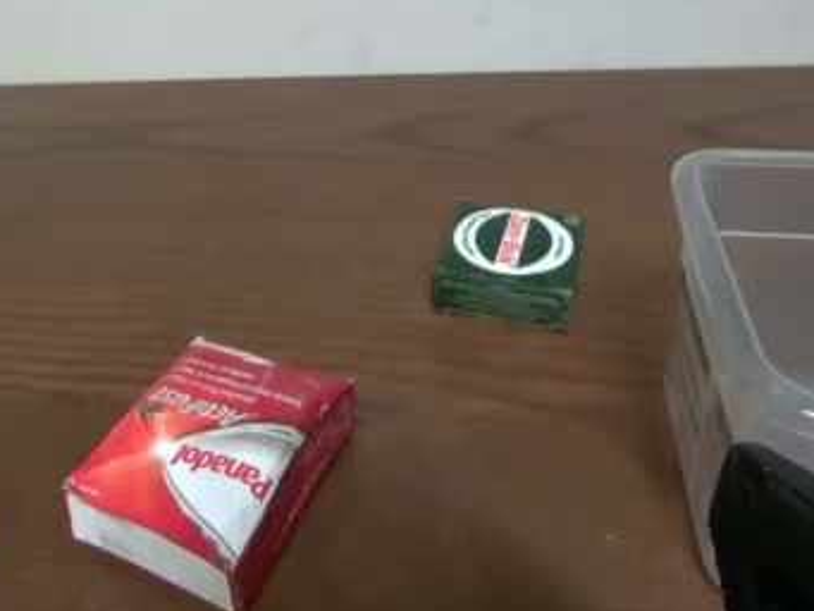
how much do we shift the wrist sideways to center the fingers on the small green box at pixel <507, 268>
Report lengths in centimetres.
About 8.2 cm to the right.

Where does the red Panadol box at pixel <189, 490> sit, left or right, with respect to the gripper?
Left, that's it.

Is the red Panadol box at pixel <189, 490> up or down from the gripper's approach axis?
Shift down.

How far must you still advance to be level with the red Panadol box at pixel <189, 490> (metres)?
0.116 m along the approach axis.

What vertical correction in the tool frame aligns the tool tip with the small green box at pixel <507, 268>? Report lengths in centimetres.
It's 10.5 cm down in the gripper's frame.

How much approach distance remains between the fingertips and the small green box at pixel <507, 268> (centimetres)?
About 23.5 cm.

